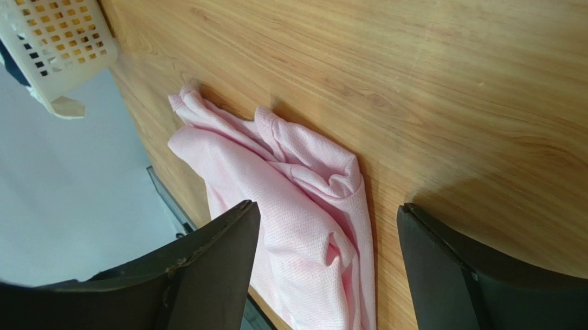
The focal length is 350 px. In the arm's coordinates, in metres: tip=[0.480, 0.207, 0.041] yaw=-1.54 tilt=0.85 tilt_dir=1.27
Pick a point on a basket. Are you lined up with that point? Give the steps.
Basket: pixel (45, 17)
Going straight down, the gripper lands at: (361, 185)
Gap right in the picture ≈ -0.423 m
Gap up in the picture ≈ 0.015 m
Picture right, in the arm's axes = (cos(yaw), sin(yaw)) = (cos(-1.54), sin(-1.54)) = (0.031, -1.000)
Picture up, in the arm's axes = (-sin(yaw), cos(yaw)) = (1.000, 0.031)
Move = gap right × picture right + gap up × picture up = -0.423 × (0.031, -1.000) + 0.015 × (1.000, 0.031) = (0.002, 0.423) m
Target = tip + move = (0.480, 0.207) + (0.002, 0.423) = (0.482, 0.630) m
Distance to move = √(0.002² + 0.423²) = 0.423 m
Lined up (within 0.02 m)? 0.423 ≥ 0.02, so no
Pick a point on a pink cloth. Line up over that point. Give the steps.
Pink cloth: pixel (264, 161)
Going straight down, the gripper lands at: (361, 185)
Gap right in the picture ≈ -0.072 m
Gap up in the picture ≈ -0.020 m, after correcting for the viewing angle (in raw pixels, the point is above the landing spot)
Picture right, in the arm's axes = (cos(yaw), sin(yaw)) = (cos(-1.54), sin(-1.54)) = (0.031, -1.000)
Picture up, in the arm's axes = (-sin(yaw), cos(yaw)) = (1.000, 0.031)
Move = gap right × picture right + gap up × picture up = -0.072 × (0.031, -1.000) + (-0.020) × (1.000, 0.031) = (-0.022, 0.071) m
Target = tip + move = (0.480, 0.207) + (-0.022, 0.071) = (0.458, 0.278) m
Distance to move = √((-0.022)² + 0.071²) = 0.074 m
Lined up to begin with (within 0.02 m)? 0.074 ≥ 0.02, so no
